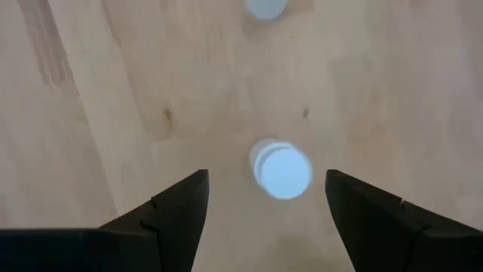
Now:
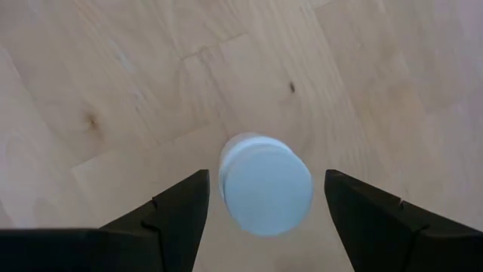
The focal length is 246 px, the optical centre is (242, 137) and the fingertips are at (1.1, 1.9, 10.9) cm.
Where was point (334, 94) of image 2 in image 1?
[333, 121]
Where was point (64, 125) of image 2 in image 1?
[149, 115]
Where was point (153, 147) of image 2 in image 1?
[206, 139]
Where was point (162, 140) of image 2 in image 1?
[213, 135]
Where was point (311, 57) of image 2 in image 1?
[322, 94]
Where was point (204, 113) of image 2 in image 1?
[244, 121]
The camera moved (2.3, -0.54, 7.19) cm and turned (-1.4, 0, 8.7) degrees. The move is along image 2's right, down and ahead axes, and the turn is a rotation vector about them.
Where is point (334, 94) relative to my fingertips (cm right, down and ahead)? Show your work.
Same point in image 1: (333, 121)
Lens distortion: small
Corrected for the turn = (333, 121) rotated by (1.4, 0, -8.7) degrees = (329, 101)
Shift in y = 101 - 94 = 7 px, too small to triangulate
Depth by eye: about 16.2 cm
Right of the camera = (x - centre x) * depth / focal length = (334 - 242) * 16.2 / 246 = 6.1 cm
Down from the camera = (y - centre y) * depth / focal length = (94 - 137) * 16.2 / 246 = -2.8 cm
Offset = (right, down, depth) - fingertips = (6.1, -2.8, 16.2) - (1.1, 1.9, 10.9) = (5.0, -4.7, 5.3) cm
Would the fingertips close on that exact spot? no
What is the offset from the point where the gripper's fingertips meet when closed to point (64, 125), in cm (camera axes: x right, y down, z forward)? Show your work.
Same point in image 1: (149, 115)
Lens distortion: small
Corrected for the turn = (149, 115) rotated by (1.4, 0, -8.7) degrees = (146, 123)
Shift in x = 146 - 64 = 82 px
Pixels from centre = 146 - 242 = -96 px
Depth = (focal length * move right - pixels from centre * move ahead) / shift = (246 * 2.3 - (-96) * 7.19) / 82 = (565.8 - (-690.24)) / 82 = 1256.04 / 82 = 15.3 cm
Right of the camera: about -11.2 cm
Down from the camera: about -0.7 cm
Offset = (right, down, depth) - fingertips = (-11.2, -0.7, 15.3) - (1.1, 1.9, 10.9) = (-12.3, -2.6, 4.4) cm
Would the fingertips close on that exact spot? no
